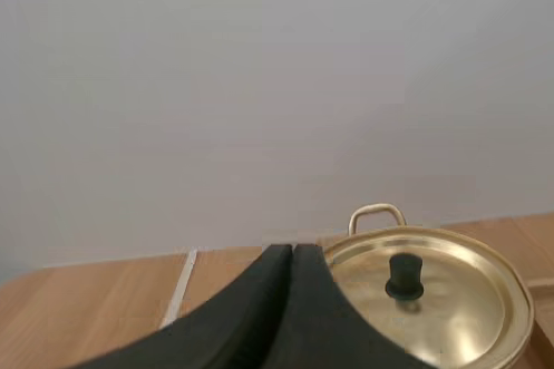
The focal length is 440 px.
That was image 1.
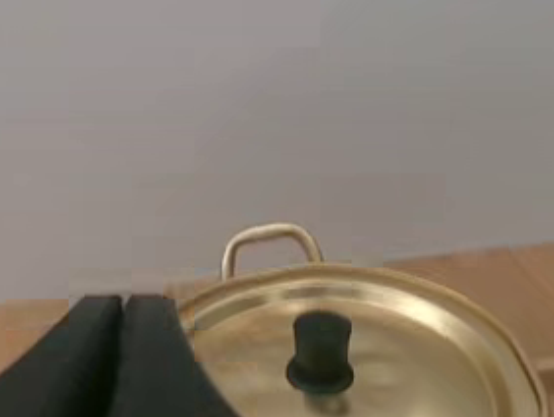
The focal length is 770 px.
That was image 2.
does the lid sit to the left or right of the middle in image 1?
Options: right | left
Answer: right
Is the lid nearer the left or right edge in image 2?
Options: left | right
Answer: right
